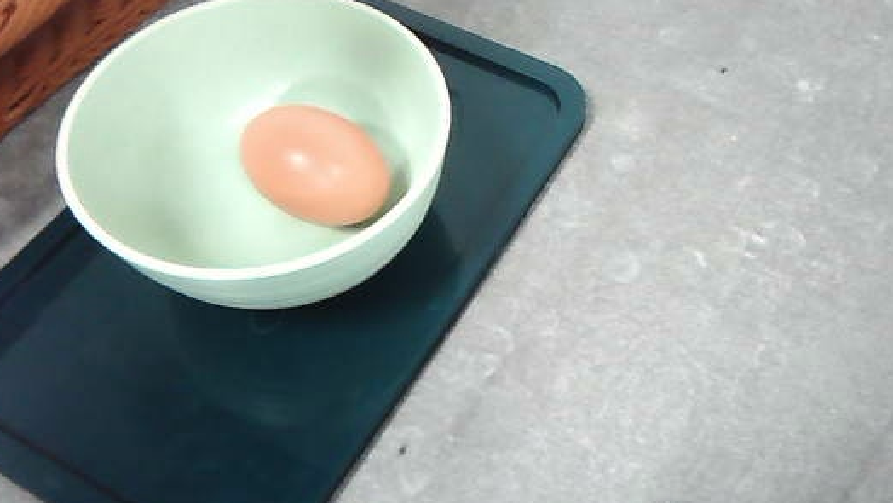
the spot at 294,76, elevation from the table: 1.3 inches
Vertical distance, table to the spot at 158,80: 1.9 inches
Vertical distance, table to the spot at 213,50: 1.9 inches
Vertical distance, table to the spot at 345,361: 0.0 inches
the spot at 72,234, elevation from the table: 0.0 inches
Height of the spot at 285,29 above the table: 2.0 inches
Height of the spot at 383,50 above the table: 2.1 inches
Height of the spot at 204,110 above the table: 1.2 inches
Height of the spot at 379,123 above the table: 1.1 inches
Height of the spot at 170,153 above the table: 1.1 inches
